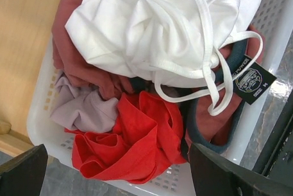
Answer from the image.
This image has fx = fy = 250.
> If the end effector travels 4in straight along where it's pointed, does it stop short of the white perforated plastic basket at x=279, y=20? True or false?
true
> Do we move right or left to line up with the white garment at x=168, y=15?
The white garment at x=168, y=15? right.
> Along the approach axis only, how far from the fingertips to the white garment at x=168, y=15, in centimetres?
12.2cm from the fingertips.
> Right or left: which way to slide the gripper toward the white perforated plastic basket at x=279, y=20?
Right!
